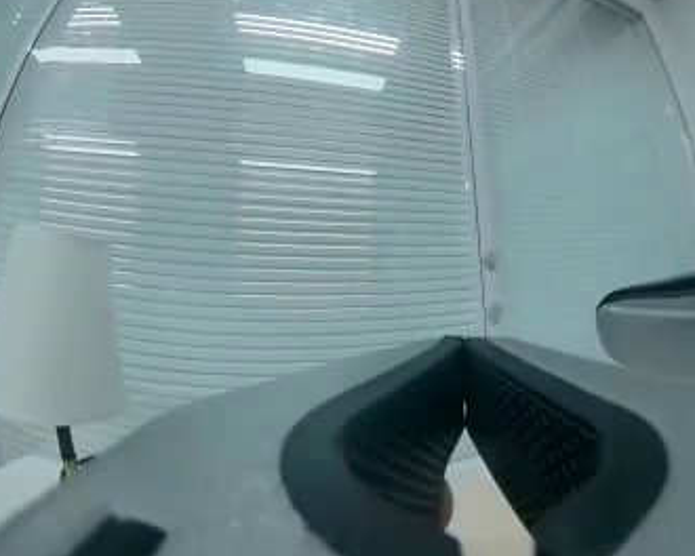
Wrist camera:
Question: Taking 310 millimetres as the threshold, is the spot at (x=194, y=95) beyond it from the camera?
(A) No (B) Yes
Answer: (B) Yes

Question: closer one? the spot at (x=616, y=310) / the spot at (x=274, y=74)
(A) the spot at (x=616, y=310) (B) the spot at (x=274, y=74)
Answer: (A) the spot at (x=616, y=310)

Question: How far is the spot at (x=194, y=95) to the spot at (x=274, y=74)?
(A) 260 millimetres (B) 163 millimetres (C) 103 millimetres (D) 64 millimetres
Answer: (B) 163 millimetres

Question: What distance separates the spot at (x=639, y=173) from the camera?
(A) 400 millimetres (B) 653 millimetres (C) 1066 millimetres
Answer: (B) 653 millimetres

